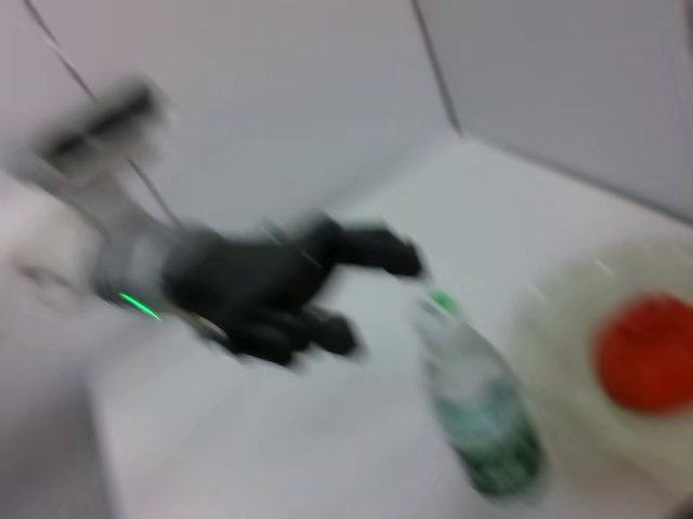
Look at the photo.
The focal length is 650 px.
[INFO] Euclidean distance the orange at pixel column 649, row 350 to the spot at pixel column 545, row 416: 87 millimeters.
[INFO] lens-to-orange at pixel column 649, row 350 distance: 471 millimeters.
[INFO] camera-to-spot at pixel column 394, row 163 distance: 941 millimeters.
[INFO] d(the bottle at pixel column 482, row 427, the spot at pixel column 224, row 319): 175 millimeters.
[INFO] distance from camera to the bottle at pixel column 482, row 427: 416 millimeters.
